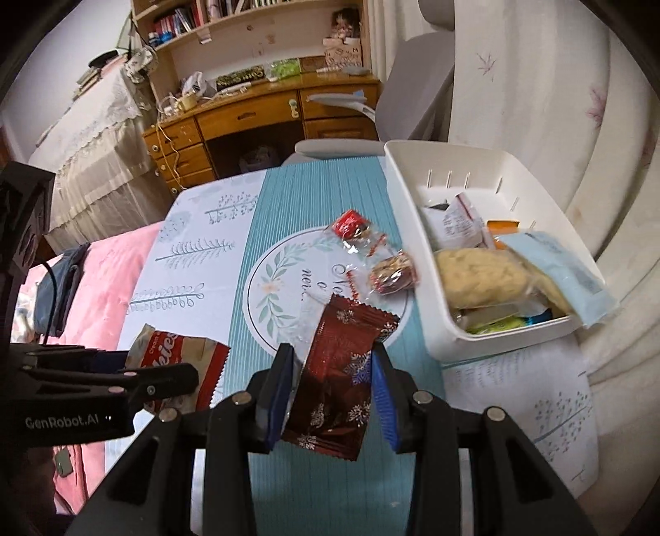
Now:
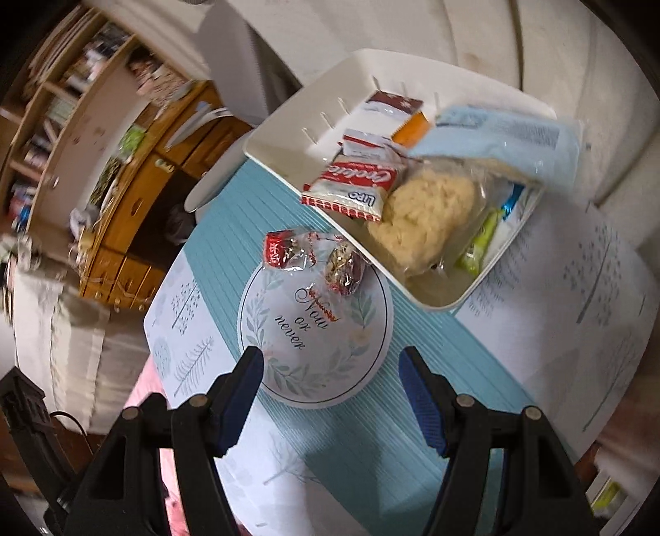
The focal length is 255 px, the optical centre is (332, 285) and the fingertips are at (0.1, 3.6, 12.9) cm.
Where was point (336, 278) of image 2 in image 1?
[382, 275]
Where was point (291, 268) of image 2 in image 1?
[349, 245]
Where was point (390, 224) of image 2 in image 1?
[458, 261]
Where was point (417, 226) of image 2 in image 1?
[475, 275]
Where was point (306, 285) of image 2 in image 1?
[349, 266]
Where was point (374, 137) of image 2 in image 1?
[475, 213]
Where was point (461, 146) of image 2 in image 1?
[533, 255]
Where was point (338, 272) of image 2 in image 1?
[387, 272]
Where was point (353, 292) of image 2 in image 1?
[383, 295]
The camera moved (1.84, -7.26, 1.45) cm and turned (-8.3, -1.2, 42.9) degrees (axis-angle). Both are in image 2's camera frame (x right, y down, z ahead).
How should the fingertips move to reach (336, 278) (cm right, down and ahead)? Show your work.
Match in image 1: (382, 275)
Lens distortion: small
Without the rotation = (382, 275) rotated by (8.3, 1.2, -42.9) degrees = (354, 206)
Disparity in y = 206 - 278 = -72 px
Pixels from centre = 206 - 285 = -79 px
Depth = (focal length · move down - pixels from centre · move ahead) / disparity = (255 · (-7.26) - (-79) · 1.45) / (-72) = (-1851.3 - (-114.55)) / (-72) = -1736.75 / (-72) = 24.1 cm
Right of the camera = (x - centre x) · depth / focal length = (336 - 332) · 24.1 / 255 = 0.4 cm
Down from the camera = (y - centre y) · depth / focal length = (278 - 285) · 24.1 / 255 = -0.7 cm
Offset = (right, down, depth) - fingertips = (0.4, -0.7, 24.1) - (0.1, 3.6, 12.9) = (0.3, -4.3, 11.2) cm
Between the fingers? no
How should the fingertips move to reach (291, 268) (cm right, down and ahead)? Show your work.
Match in image 1: (349, 245)
Lens distortion: small
Without the rotation = (349, 245) rotated by (8.3, 1.2, -42.9) degrees = (308, 207)
Disparity in y = 207 - 268 = -61 px
Pixels from centre = 207 - 285 = -78 px
Depth = (focal length · move down - pixels from centre · move ahead) / disparity = (255 · (-7.26) - (-78) · 1.45) / (-61) = (-1851.3 - (-113.1)) / (-61) = -1738.2 / (-61) = 28.5 cm
Right of the camera = (x - centre x) · depth / focal length = (291 - 332) · 28.5 / 255 = -4.6 cm
Down from the camera = (y - centre y) · depth / focal length = (268 - 285) · 28.5 / 255 = -1.9 cm
Offset = (right, down, depth) - fingertips = (-4.6, -1.9, 28.5) - (0.1, 3.6, 12.9) = (-4.7, -5.5, 15.6) cm
Between the fingers? no
